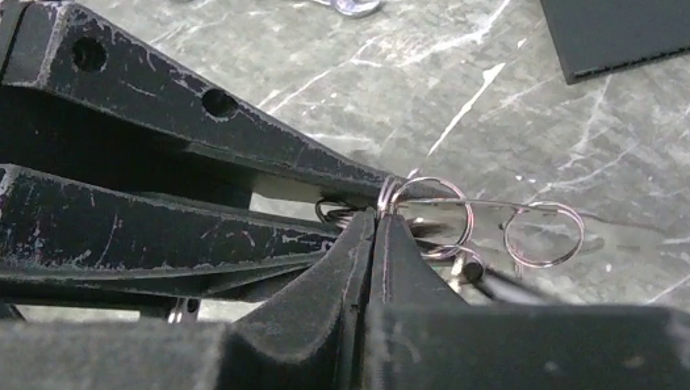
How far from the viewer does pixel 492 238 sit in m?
0.433

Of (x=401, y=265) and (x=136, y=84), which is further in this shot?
(x=136, y=84)

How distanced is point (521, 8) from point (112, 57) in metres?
0.412

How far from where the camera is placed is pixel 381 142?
47.6cm

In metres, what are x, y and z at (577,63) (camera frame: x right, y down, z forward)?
(0.180, -0.101, 0.419)

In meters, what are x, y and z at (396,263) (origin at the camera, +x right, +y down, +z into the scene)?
(0.009, 0.012, 0.103)

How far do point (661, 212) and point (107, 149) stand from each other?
390 millimetres

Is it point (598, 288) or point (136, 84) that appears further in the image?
point (598, 288)

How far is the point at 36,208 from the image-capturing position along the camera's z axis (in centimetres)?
12.4

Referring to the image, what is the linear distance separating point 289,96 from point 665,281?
338 mm

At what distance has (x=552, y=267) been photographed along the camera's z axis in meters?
0.416

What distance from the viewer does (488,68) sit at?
0.464 m

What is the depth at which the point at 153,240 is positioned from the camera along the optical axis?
0.460 feet

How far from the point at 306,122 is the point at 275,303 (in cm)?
41.9

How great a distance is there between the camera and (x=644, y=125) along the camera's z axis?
0.418 meters

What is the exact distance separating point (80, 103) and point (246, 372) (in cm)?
10.7

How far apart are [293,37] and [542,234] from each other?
28.2 centimetres

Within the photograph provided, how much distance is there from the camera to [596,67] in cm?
41.5

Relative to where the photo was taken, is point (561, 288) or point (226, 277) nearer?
point (226, 277)

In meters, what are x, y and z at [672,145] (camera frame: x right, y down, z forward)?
(0.250, -0.037, 0.409)

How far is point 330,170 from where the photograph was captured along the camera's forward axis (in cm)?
16.0

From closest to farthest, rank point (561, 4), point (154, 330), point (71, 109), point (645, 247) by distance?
1. point (154, 330)
2. point (71, 109)
3. point (645, 247)
4. point (561, 4)

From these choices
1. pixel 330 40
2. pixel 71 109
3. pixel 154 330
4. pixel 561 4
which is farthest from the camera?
pixel 330 40
